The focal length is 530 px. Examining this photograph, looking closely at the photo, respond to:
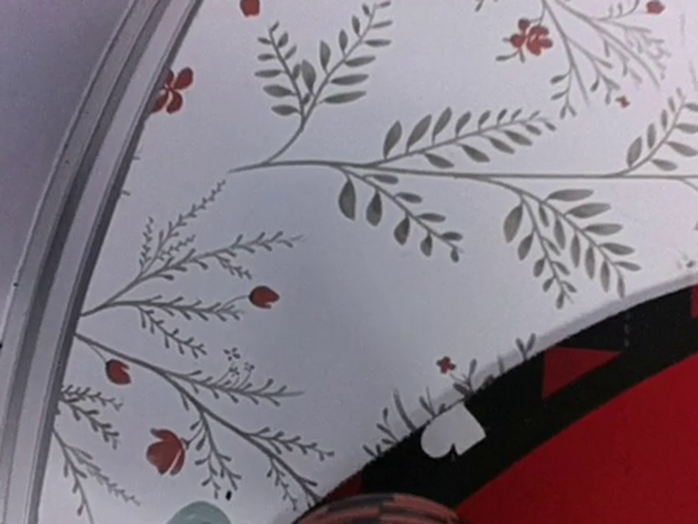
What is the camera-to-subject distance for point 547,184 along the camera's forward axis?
13.2 centimetres

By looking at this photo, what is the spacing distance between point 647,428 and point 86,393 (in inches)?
5.80

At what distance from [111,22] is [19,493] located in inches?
7.22

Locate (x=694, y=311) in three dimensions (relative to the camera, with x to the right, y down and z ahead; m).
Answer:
(0.092, 0.012, 0.120)

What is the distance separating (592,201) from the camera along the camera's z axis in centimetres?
13.0

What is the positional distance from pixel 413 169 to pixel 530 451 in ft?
0.25

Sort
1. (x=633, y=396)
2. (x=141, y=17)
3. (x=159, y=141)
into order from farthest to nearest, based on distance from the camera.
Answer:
(x=141, y=17), (x=159, y=141), (x=633, y=396)

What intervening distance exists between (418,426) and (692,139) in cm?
11.5

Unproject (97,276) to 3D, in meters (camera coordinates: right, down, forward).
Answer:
(-0.069, 0.003, 0.134)

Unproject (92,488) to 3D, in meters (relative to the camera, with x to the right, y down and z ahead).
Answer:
(-0.070, 0.059, 0.123)

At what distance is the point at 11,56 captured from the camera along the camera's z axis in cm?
15.1

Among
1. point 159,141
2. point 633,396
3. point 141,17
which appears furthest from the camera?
point 141,17

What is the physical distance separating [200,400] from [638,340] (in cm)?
11.2

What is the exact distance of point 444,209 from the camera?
132 millimetres

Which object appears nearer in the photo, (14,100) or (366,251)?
(366,251)

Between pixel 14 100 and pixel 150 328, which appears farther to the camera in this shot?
pixel 14 100

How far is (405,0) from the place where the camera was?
0.480ft

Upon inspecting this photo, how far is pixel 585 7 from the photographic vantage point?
143 mm

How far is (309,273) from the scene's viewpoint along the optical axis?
0.429ft

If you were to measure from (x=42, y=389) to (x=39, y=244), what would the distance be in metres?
0.07

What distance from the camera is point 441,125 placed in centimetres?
13.7

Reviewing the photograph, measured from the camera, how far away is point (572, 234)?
0.13 metres
